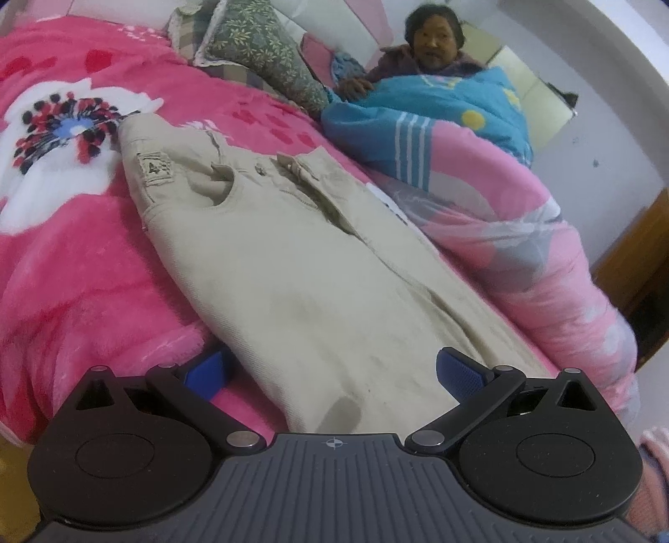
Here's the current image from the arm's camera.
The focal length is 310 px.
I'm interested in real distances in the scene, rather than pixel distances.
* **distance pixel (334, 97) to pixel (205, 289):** 78 cm
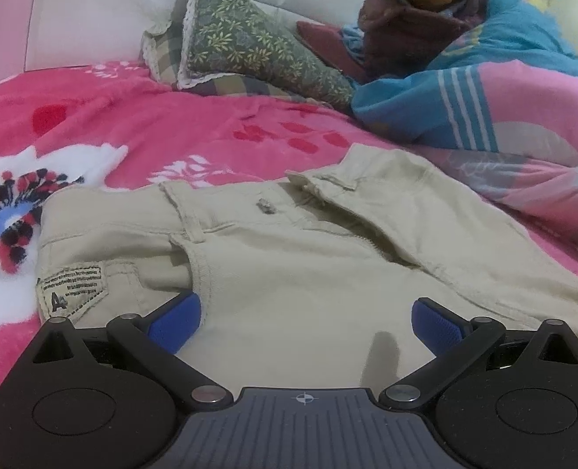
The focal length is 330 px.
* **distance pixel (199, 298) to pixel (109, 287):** 4 cm
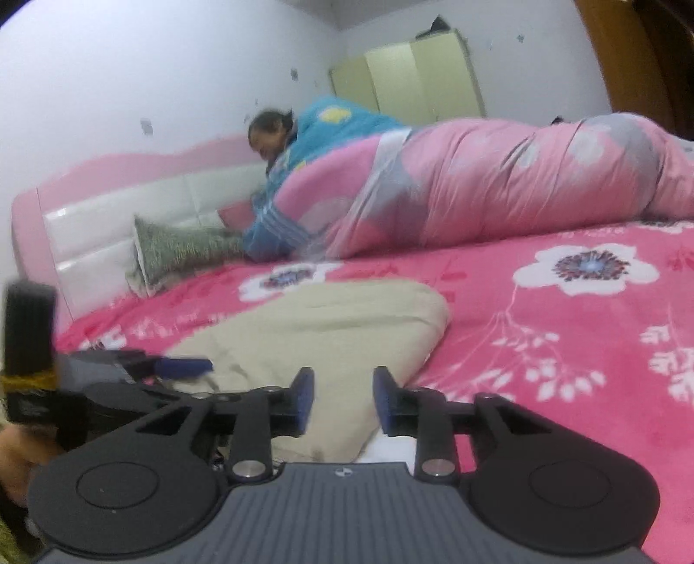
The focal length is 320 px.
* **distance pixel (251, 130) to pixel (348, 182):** 68 cm
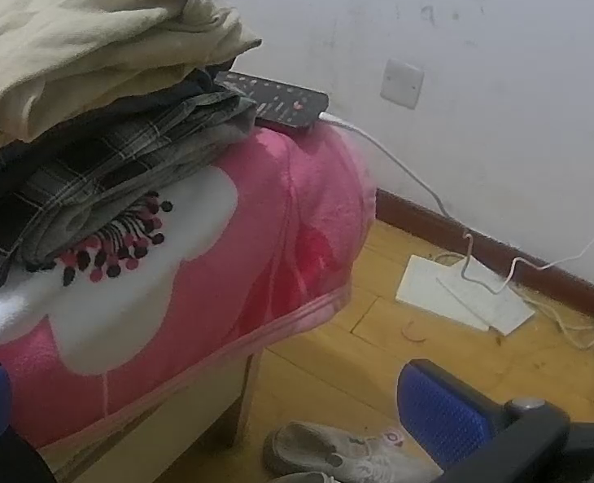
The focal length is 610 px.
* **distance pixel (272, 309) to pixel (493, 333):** 75 cm
